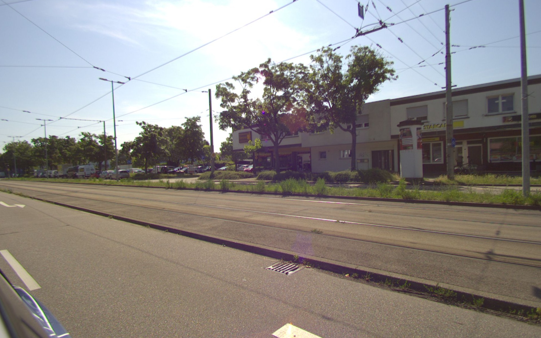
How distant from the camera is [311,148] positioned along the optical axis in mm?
34749

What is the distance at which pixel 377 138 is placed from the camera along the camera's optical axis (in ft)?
90.8

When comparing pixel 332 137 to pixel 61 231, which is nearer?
pixel 61 231

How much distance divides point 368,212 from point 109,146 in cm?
6017

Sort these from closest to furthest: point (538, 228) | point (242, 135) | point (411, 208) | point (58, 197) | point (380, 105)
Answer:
point (538, 228), point (411, 208), point (58, 197), point (380, 105), point (242, 135)

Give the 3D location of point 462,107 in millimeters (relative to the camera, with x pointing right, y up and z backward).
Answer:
(15615, 4865, -23378)

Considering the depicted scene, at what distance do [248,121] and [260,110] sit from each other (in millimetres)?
1511

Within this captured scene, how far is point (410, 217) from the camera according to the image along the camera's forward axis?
734 centimetres

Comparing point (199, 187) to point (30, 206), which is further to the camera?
point (199, 187)

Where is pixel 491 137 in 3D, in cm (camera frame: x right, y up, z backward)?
(1815, 250, -2373)

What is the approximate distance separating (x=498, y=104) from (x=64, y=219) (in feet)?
113

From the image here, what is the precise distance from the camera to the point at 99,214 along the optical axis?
400 inches

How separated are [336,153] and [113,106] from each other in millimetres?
24034

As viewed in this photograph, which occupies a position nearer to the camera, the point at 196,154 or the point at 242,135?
the point at 242,135

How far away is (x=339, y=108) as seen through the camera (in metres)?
21.6

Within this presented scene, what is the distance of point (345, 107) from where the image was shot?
21578 mm

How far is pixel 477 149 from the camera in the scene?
82.4ft

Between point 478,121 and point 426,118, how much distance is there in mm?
3836

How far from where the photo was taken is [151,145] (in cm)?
4271

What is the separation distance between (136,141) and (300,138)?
29787 millimetres

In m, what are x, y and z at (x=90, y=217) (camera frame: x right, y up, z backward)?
(-6.21, -1.63, -9.72)

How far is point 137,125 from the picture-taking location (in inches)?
1841

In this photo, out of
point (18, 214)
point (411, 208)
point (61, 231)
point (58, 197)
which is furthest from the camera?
point (58, 197)
